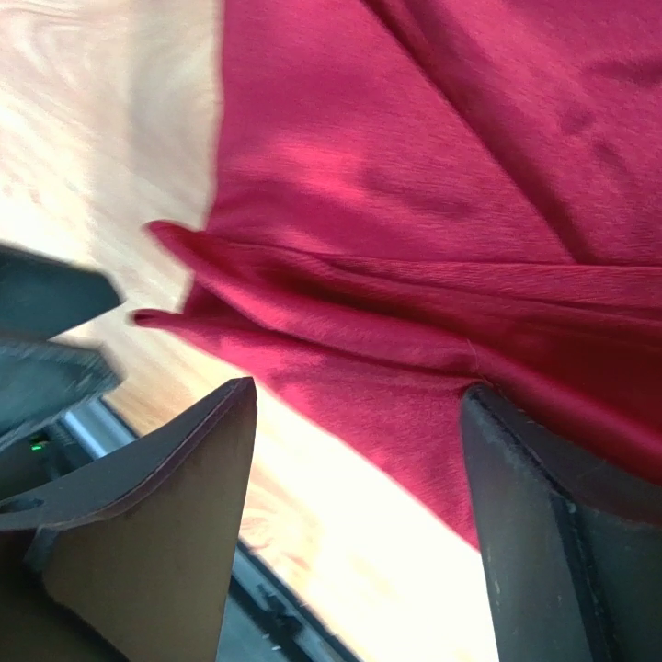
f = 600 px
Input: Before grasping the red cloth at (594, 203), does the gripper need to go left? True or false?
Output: false
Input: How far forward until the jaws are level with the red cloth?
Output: 0.018 meters
